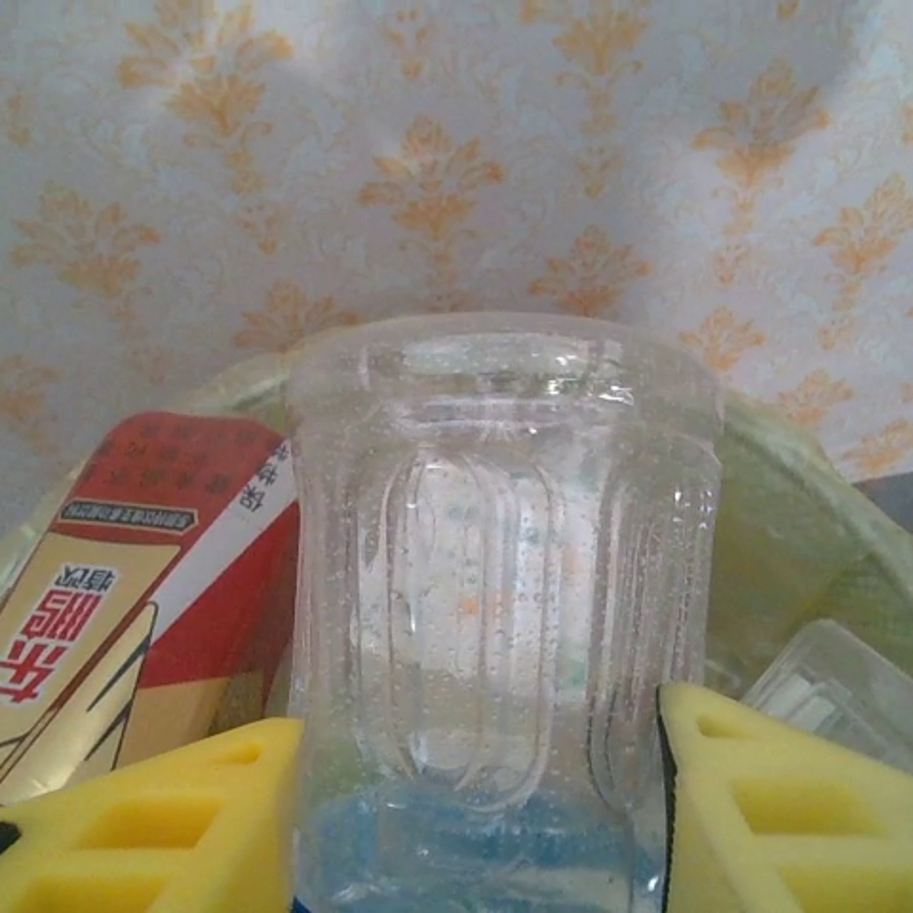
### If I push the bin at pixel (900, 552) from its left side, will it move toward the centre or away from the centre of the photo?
away from the centre

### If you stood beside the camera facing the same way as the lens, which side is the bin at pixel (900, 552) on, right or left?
right

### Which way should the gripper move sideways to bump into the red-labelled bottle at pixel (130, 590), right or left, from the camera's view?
left

